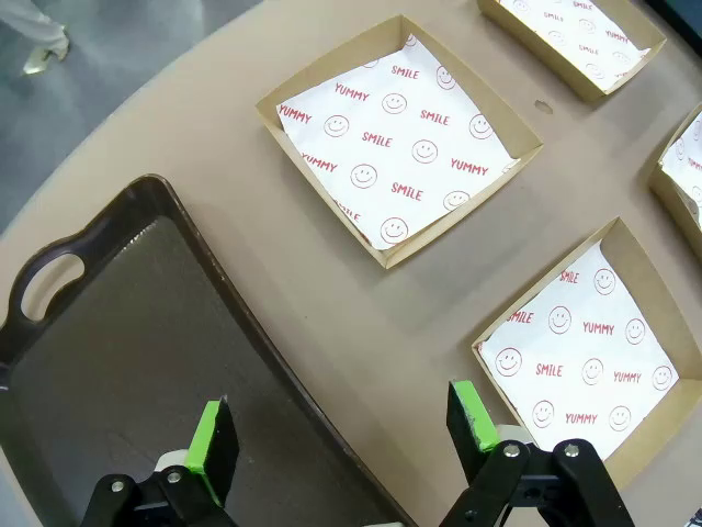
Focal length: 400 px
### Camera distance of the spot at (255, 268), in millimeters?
about 264 mm

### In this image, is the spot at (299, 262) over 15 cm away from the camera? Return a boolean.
true

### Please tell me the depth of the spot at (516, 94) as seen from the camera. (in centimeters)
about 26.7 cm

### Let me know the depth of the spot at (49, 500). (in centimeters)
about 24.1 cm

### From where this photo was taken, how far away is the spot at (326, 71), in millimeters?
about 270 mm

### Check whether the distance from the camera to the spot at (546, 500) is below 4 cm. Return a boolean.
false

